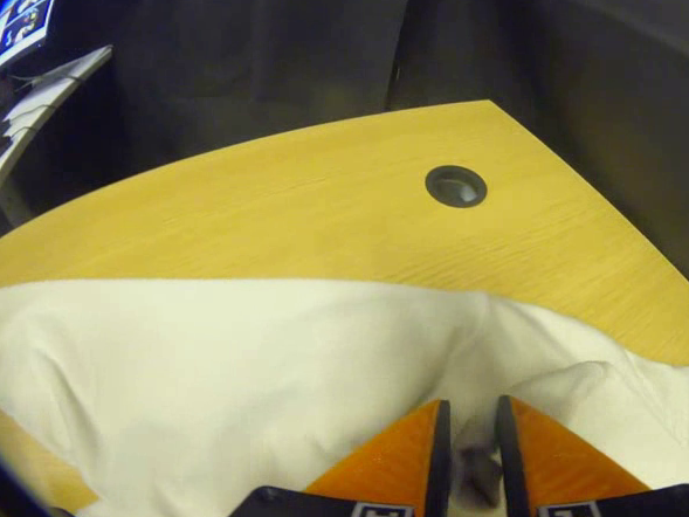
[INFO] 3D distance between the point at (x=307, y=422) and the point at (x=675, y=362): 25.4 centimeters
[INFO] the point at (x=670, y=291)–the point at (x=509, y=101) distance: 32.2 centimeters
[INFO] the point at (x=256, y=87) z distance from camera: 62.6 centimeters
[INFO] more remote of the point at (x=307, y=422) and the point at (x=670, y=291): The point at (x=670, y=291)
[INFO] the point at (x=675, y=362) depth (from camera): 18.0 centimeters
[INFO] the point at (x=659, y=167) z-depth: 22.6 centimeters
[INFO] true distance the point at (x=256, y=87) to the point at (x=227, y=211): 43.9 centimeters
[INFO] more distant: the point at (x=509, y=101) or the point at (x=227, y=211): The point at (x=509, y=101)
